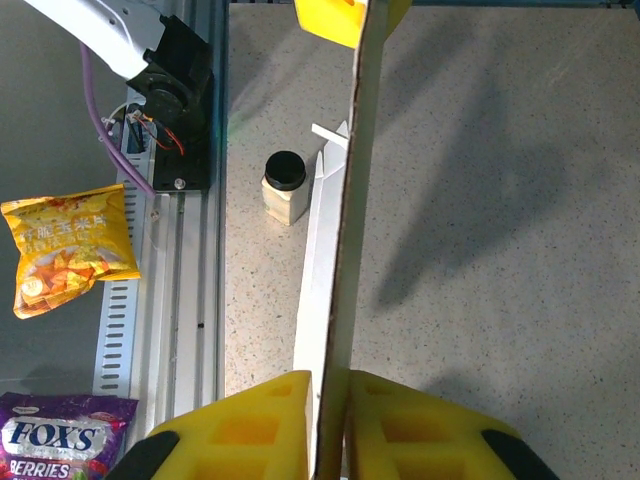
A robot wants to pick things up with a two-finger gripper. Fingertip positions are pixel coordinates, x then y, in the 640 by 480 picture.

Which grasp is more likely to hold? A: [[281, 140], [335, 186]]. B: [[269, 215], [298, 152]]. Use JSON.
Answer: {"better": "B", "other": "slips"}

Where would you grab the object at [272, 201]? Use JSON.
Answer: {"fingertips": [[252, 183], [318, 182]]}

